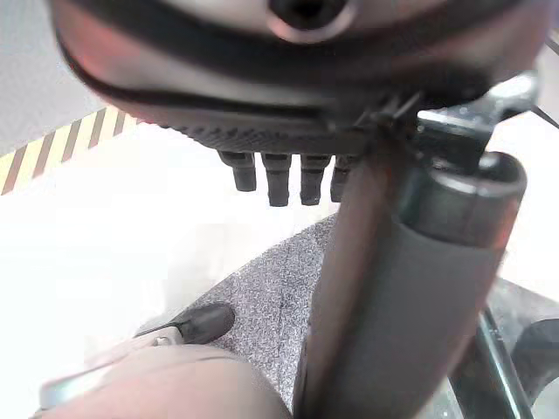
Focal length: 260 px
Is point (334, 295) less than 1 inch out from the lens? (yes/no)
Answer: No
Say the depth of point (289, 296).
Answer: 23.9 inches
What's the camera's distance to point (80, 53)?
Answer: 2.6 inches
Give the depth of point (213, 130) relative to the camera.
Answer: 3.2 inches
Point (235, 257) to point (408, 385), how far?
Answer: 23.2 inches
